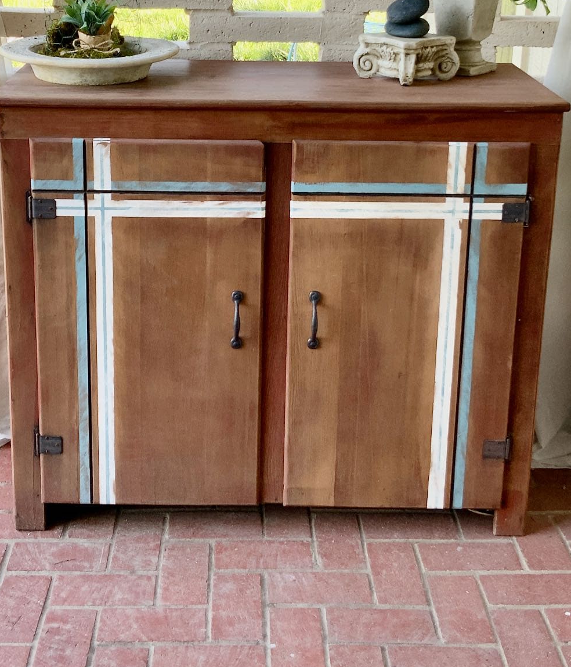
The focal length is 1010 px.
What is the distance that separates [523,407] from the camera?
9.48ft

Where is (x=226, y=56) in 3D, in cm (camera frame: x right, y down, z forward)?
(-19, -89, 325)

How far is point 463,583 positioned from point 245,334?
3.01 feet

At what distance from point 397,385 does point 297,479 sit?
0.40 meters

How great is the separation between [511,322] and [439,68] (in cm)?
73

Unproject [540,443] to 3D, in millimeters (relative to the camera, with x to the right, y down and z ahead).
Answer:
(875, 376, 3482)

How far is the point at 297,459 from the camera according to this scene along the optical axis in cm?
290

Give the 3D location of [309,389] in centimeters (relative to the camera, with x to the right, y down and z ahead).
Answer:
(7, 16, 283)

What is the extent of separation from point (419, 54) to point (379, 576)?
144 cm

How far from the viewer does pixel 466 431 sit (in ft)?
9.45

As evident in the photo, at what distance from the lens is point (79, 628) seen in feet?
8.52

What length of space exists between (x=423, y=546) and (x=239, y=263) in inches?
39.4

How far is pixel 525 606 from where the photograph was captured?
2.73 metres

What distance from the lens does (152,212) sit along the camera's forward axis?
265 centimetres

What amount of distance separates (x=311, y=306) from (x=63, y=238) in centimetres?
68

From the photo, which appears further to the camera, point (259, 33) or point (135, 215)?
point (259, 33)

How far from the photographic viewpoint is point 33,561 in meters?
2.86

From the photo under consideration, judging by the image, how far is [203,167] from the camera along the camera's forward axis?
8.57ft

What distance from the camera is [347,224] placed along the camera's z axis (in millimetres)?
2668
